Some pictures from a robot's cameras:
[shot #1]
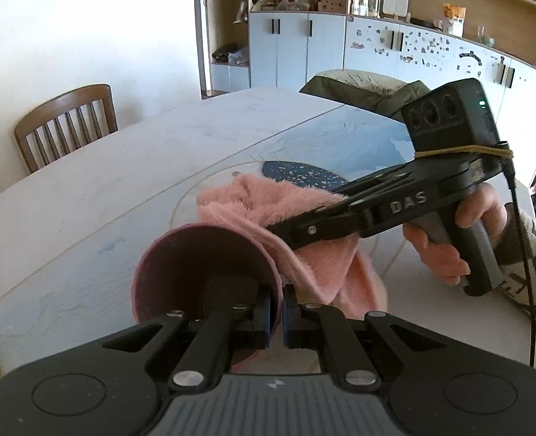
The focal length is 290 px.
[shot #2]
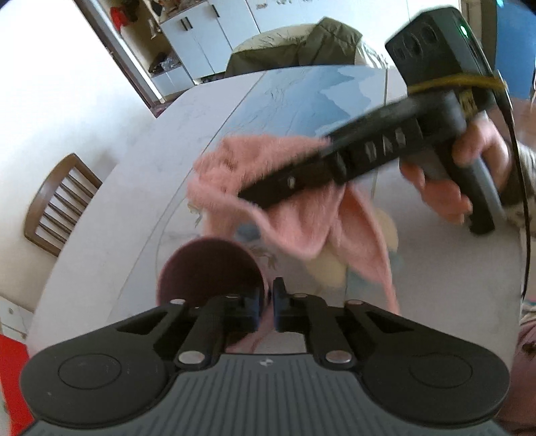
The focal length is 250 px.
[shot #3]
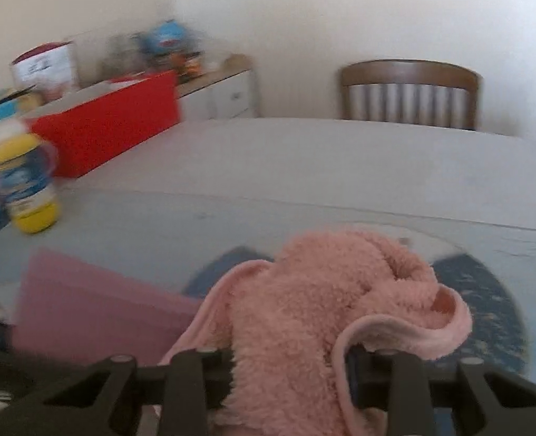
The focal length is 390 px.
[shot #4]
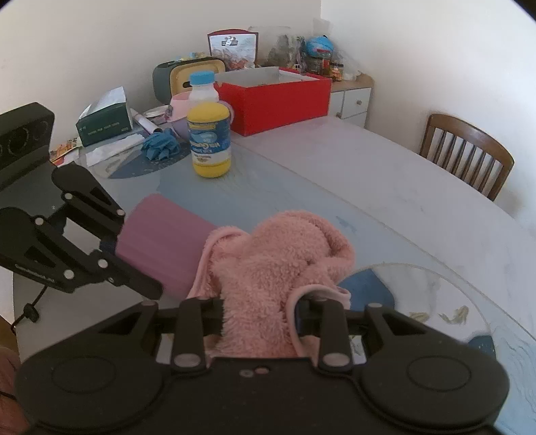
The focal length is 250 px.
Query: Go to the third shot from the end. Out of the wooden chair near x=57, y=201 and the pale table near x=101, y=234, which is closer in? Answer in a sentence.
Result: For the wooden chair near x=57, y=201 versus the pale table near x=101, y=234, closer to the camera is the pale table.
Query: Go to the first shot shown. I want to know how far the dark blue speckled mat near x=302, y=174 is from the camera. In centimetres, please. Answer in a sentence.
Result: The distance from the camera to the dark blue speckled mat near x=302, y=174 comes out to 41.8 centimeters.
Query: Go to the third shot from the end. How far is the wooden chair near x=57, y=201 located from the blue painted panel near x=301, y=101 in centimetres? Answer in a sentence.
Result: Going straight from the wooden chair near x=57, y=201 to the blue painted panel near x=301, y=101 covers 115.8 centimeters.
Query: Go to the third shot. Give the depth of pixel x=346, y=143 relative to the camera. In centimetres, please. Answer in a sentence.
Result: Pixel x=346, y=143 has a depth from the camera of 55.1 centimeters.
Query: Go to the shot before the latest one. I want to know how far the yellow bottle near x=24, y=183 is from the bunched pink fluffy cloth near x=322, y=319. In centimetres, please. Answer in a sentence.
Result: The straight-line distance between the yellow bottle near x=24, y=183 and the bunched pink fluffy cloth near x=322, y=319 is 41.3 centimeters.
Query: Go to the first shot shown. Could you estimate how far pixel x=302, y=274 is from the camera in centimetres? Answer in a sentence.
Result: The depth of pixel x=302, y=274 is 15.4 centimeters.
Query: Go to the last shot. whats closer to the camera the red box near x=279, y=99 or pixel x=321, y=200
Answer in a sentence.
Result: Comparing the red box near x=279, y=99 and pixel x=321, y=200, the smaller distance from the camera belongs to pixel x=321, y=200.
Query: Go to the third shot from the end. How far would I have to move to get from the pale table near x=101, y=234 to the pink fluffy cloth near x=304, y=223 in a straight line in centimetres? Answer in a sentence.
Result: The distance of the pale table near x=101, y=234 from the pink fluffy cloth near x=304, y=223 is about 44.1 centimeters.
